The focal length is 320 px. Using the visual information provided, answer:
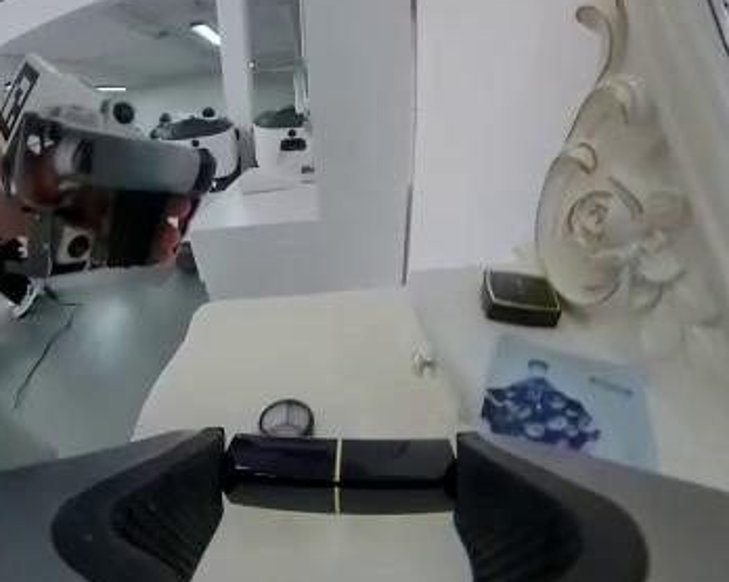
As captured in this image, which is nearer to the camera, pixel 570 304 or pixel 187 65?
pixel 570 304

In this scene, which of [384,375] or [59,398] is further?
[59,398]

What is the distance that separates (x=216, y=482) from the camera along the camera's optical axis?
2.99 inches

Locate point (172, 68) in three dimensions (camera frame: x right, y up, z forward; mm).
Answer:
(-2428, 2908, 3104)

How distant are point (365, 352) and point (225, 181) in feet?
6.935

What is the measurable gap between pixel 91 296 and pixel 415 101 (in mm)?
2620

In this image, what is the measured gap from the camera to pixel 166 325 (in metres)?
1.697

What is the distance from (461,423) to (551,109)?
33.4cm

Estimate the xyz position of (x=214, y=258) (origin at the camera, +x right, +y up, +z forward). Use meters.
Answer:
(-0.419, 0.091, 0.821)

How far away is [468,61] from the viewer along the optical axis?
0.442 m

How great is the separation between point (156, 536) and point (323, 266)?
85.7cm

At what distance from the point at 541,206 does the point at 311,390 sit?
297mm

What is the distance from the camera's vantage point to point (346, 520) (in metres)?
0.207

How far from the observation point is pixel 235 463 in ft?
0.261

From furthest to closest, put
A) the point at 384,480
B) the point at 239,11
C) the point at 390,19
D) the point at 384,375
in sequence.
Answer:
the point at 239,11 > the point at 390,19 > the point at 384,375 > the point at 384,480

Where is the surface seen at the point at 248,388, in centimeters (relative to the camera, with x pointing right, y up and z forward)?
(-12.3, -10.6, 31.7)

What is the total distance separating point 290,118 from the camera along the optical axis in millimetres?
1892

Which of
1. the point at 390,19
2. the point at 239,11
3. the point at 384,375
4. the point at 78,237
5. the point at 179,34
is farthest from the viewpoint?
the point at 179,34

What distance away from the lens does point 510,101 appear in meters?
0.362

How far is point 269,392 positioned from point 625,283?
0.334 m

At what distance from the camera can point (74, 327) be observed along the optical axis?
1.604 m

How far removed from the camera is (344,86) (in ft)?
2.190

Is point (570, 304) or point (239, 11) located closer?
point (570, 304)
